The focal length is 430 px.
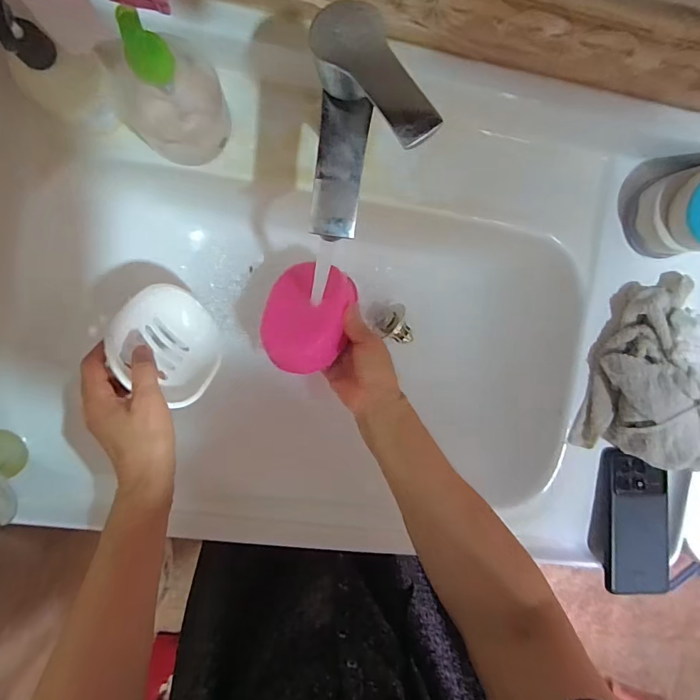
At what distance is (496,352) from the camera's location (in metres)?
0.545

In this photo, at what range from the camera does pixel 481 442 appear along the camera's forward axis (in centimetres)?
55.3

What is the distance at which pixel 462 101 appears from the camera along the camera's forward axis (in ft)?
1.652

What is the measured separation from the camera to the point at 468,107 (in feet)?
1.653

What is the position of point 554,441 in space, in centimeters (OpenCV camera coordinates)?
(24.2, 10.8, 50.7)

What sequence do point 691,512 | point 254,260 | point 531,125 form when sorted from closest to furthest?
point 531,125, point 254,260, point 691,512

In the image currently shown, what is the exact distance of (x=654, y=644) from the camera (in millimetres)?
1626

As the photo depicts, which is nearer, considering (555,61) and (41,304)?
(555,61)

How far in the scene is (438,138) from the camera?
0.525m

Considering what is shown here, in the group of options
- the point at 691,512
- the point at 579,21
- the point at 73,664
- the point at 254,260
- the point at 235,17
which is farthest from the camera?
the point at 691,512

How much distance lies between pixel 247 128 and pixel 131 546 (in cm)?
39.3

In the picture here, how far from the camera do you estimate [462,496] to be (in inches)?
14.57

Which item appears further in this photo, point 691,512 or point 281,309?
point 691,512

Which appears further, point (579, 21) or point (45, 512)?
point (45, 512)

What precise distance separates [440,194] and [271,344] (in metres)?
0.283

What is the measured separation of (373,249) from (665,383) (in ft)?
1.217

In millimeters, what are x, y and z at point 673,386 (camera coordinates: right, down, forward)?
(336, 38, 447)

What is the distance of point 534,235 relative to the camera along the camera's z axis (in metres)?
0.502

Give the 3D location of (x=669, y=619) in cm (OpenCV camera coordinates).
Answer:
(117.4, 99.1, 157.8)

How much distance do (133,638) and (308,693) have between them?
0.181m

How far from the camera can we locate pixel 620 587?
49.0 centimetres

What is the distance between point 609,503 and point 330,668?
1.183 feet

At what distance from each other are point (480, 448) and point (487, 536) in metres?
0.208
